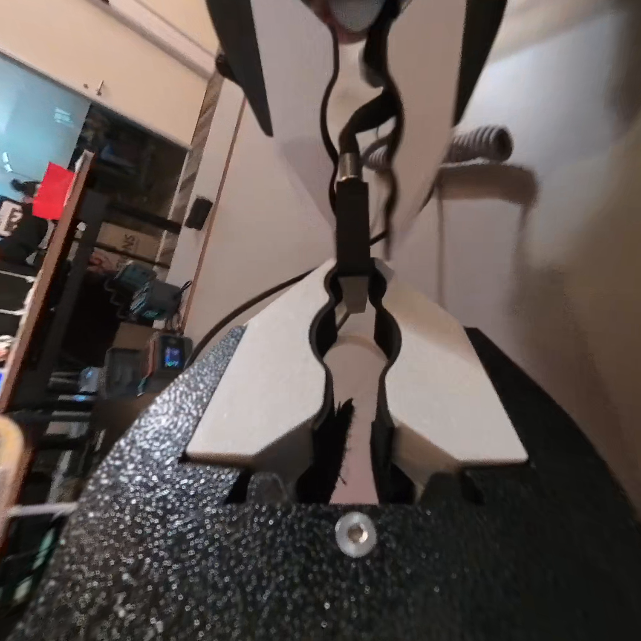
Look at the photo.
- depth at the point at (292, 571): 4.9 cm
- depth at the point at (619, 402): 13.7 cm
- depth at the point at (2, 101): 305.5 cm
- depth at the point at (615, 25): 16.0 cm
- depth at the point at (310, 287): 11.3 cm
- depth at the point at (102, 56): 342.0 cm
